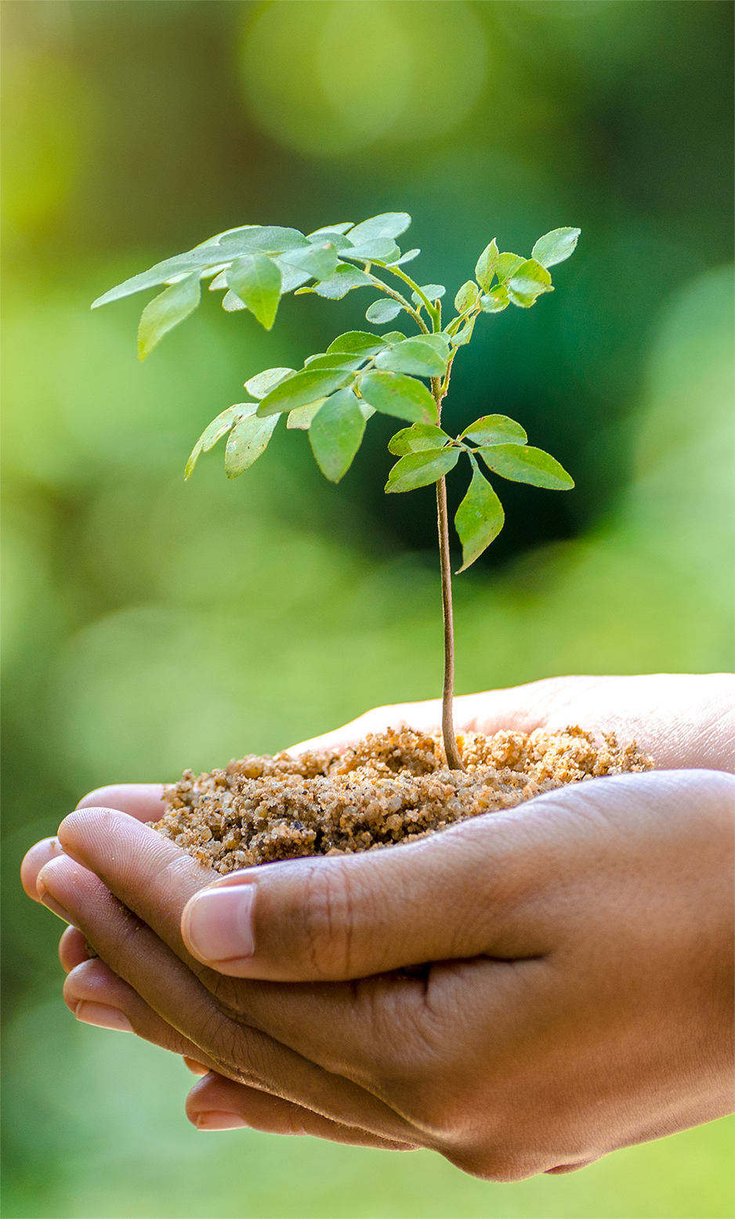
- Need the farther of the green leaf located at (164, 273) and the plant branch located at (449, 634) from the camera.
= plant branch
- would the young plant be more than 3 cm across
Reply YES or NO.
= YES
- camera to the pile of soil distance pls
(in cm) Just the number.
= 19.4
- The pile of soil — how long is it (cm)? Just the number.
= 9.1
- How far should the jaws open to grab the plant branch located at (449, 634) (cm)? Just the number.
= 0.2
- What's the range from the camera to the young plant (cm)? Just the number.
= 18.4
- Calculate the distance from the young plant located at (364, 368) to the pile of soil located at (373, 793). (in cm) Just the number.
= 7.4
